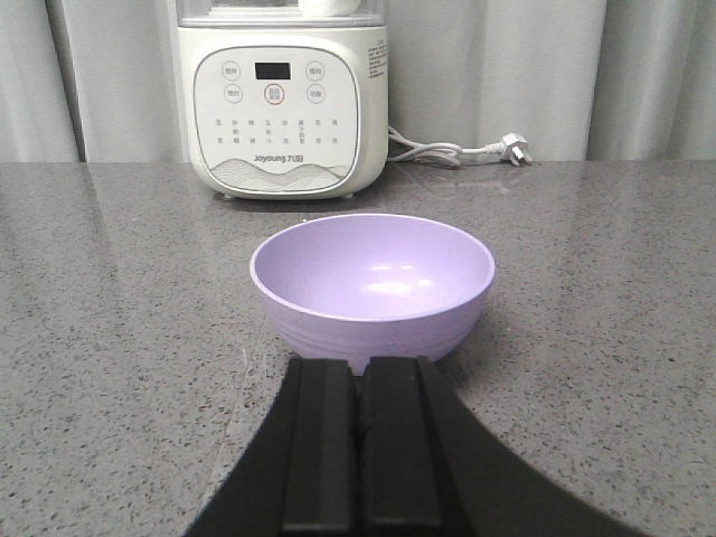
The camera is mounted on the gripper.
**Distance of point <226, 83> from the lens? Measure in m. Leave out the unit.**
0.480

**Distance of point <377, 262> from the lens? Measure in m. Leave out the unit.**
0.352

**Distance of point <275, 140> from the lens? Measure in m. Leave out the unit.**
0.496

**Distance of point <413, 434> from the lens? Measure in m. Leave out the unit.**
0.087

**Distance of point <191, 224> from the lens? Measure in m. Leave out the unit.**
0.509

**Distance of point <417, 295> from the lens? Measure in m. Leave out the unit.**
0.334

